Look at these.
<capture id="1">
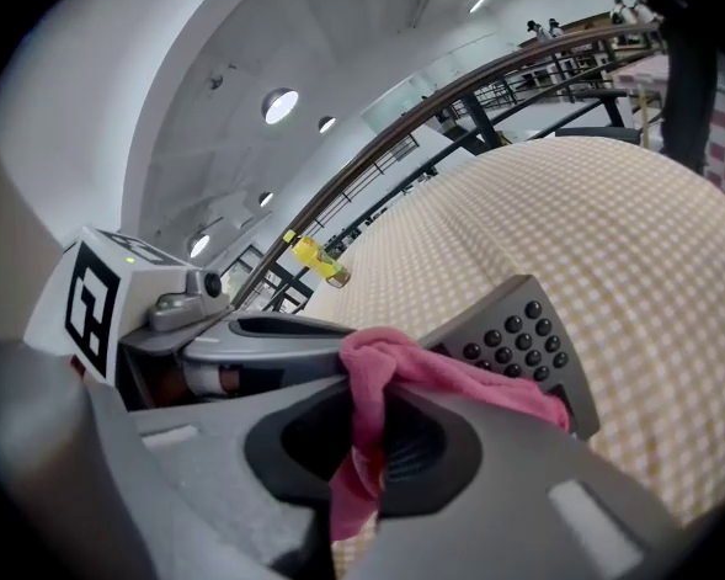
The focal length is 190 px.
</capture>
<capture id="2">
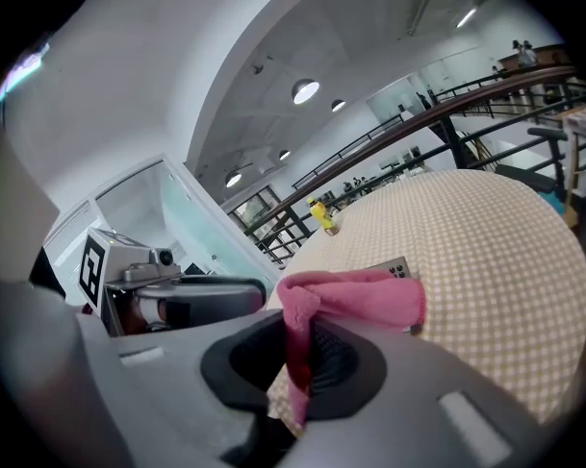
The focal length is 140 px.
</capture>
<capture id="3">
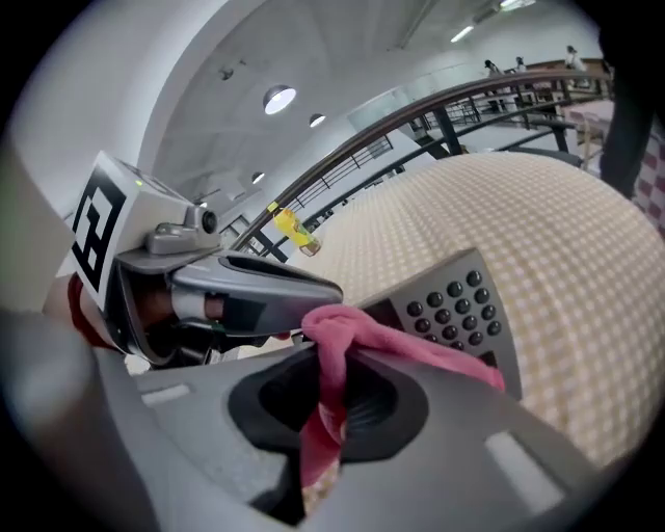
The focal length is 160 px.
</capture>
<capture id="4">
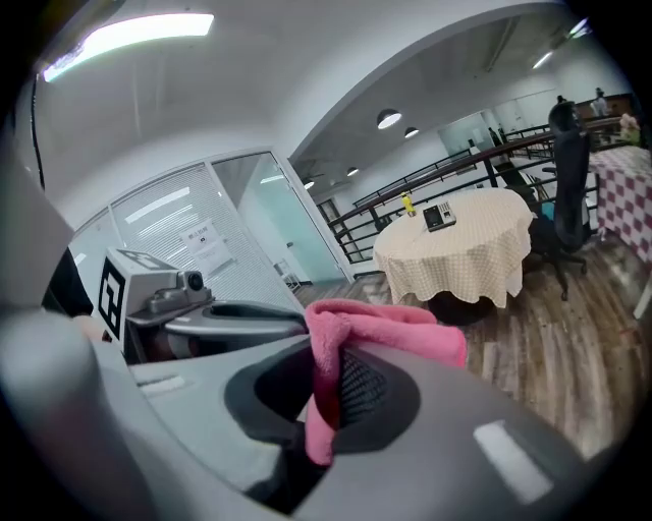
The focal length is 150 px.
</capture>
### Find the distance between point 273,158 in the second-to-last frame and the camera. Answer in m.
Around 5.65 m.

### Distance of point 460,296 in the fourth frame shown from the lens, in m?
Around 0.59 m.

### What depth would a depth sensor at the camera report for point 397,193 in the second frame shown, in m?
Around 0.60 m.

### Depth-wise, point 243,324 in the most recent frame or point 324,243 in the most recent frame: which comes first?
Point 243,324 in the most recent frame.

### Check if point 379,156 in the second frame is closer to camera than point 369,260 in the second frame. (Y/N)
N.

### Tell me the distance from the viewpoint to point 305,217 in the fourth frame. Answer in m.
Around 2.49 m.

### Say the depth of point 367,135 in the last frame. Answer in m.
Around 5.37 m.

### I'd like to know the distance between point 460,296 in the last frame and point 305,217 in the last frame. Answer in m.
Around 2.31 m.

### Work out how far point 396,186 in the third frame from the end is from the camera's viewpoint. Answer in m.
Around 0.66 m.

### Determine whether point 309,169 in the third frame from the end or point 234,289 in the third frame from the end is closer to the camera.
Point 234,289 in the third frame from the end.

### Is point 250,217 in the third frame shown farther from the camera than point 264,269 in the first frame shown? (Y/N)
Y.

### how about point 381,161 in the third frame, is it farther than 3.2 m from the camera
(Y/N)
Y.

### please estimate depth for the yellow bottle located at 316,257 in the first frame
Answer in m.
Around 0.54 m.

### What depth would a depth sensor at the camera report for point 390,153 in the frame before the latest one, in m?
Around 5.41 m.

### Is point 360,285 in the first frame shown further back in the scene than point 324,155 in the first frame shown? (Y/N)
N.

